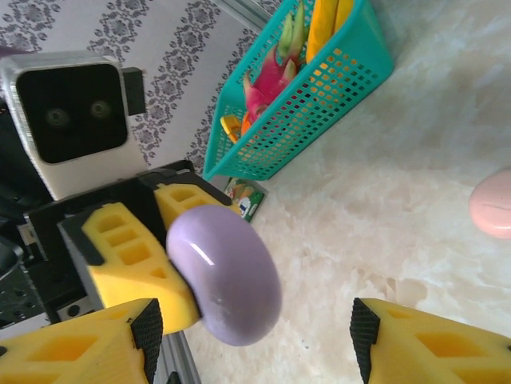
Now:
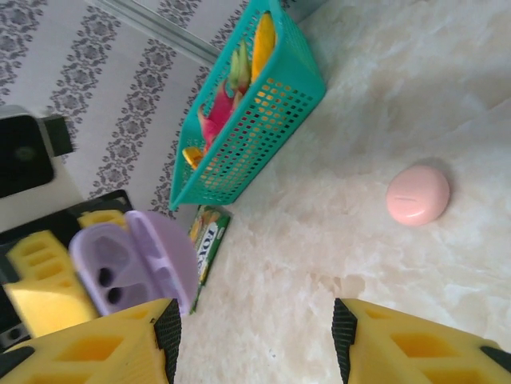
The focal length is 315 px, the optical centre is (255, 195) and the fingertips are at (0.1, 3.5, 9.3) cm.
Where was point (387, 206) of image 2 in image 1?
[470, 211]
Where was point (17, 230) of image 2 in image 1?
[83, 198]
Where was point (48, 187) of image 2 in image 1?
[115, 152]
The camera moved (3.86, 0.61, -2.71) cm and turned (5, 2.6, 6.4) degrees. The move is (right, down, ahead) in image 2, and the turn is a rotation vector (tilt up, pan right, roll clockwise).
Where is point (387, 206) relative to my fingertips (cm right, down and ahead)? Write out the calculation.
Same point in image 1: (470, 211)
Lens distortion: small
Without the rotation = (470, 211) rotated by (-5, -2.6, -6.4) degrees = (453, 215)
Shift in x = 453 - 387 = 66 px
Pixels from centre = 453 - 255 = 198 px
Depth = (focal length × move right - pixels from centre × move ahead) / shift = (315 × 3.86 - 198 × (-2.71)) / 66 = (1215.9 - (-536.58)) / 66 = 1752.48 / 66 = 26.6 cm
Right of the camera = (x - centre x) × depth / focal length = (387 - 255) × 26.6 / 315 = 11.1 cm
Down from the camera = (y - centre y) × depth / focal length = (206 - 195) × 26.6 / 315 = 0.9 cm
Offset = (right, down, depth) - fingertips = (11.1, 0.9, 26.6) - (0.1, 3.5, 9.3) = (11.0, -2.6, 17.3) cm
If I closed now, would that point be between the fingertips? no
